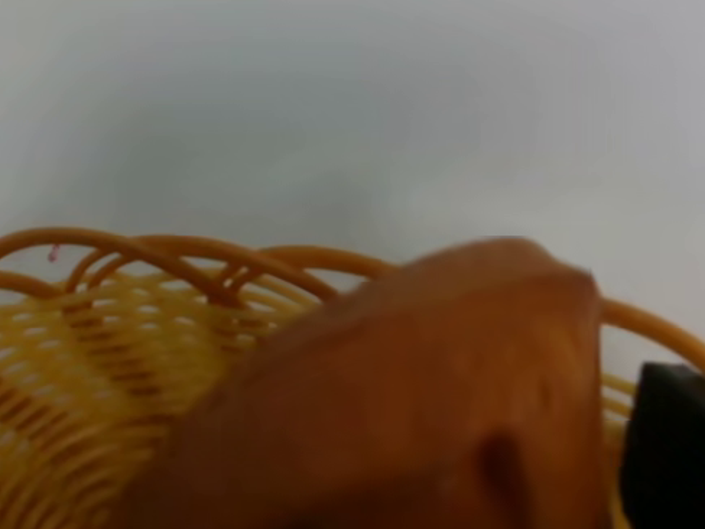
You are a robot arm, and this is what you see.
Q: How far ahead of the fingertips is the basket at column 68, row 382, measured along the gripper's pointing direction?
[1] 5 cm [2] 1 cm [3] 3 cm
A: [1]
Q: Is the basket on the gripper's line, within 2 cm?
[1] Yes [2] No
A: [2]
